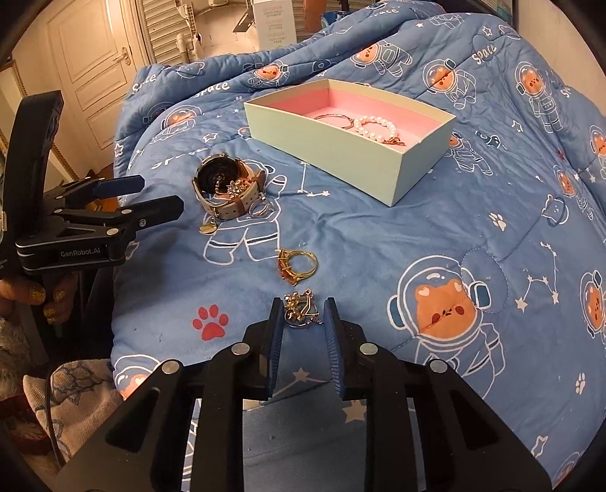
- depth order pixel (484,222) vs pixel (320,407) - farther: pixel (484,222)
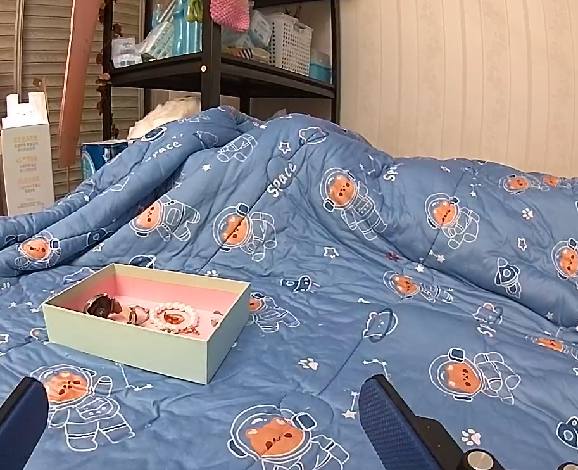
- depth order pixel (329,414) vs pixel (420,106) - farther: pixel (420,106)
